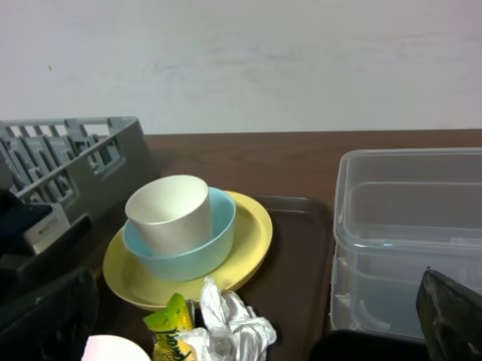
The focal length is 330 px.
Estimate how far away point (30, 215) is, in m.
0.24
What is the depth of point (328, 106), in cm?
57.3
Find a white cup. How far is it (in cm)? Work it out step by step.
Position in the image: (168, 210)
Opposite edges: (162, 177), (177, 254)
Size in pixels = sqrt((177 - 162)**2 + (254 - 177)**2) = 78 px
True size ~ 7.8 cm
Distance from the camera = focal length * true size / size in pixels = 330 * 7.8 / 78 = 33.0 cm
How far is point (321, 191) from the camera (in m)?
0.43
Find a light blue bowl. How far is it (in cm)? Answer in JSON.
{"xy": [188, 266], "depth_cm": 30.5}
